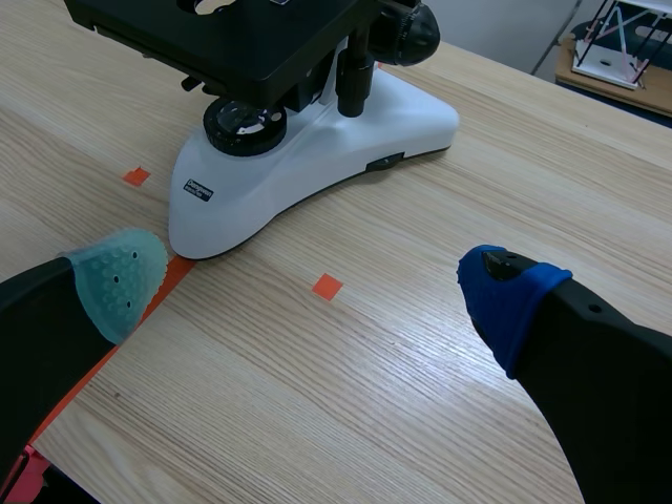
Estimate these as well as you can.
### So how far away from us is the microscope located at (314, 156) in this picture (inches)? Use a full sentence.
The estimated depth of the microscope located at (314, 156) from the camera is 13.3 inches.

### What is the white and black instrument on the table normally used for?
Magnifying tiny things

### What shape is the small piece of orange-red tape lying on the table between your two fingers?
Roughly square

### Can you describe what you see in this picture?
Your two black gripper fingers, one with a teal tip cover and the other wrapped in blue, are in front of a white and black microscope on a light wood-grain table marked with orange-red tape.

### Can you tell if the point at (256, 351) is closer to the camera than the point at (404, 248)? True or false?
True

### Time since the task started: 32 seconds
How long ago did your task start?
My task started 32 seconds ago.

